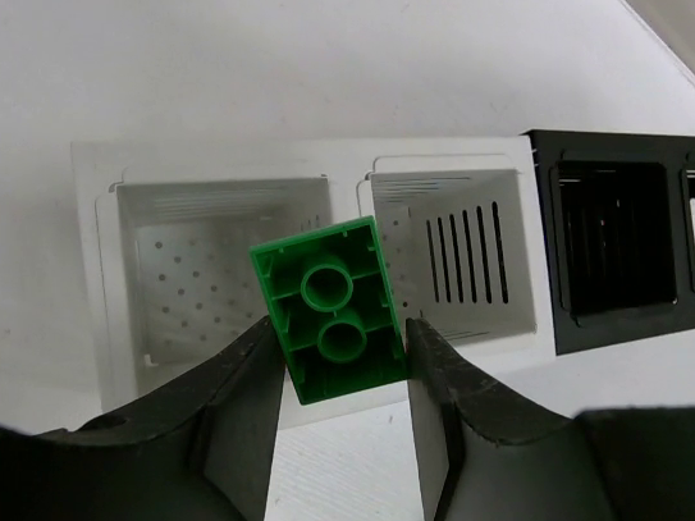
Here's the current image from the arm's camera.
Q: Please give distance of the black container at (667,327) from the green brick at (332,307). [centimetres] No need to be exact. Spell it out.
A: Twenty-one centimetres.
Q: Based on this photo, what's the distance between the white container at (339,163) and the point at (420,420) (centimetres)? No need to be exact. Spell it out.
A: Eleven centimetres.
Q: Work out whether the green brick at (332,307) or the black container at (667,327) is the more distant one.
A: The black container.
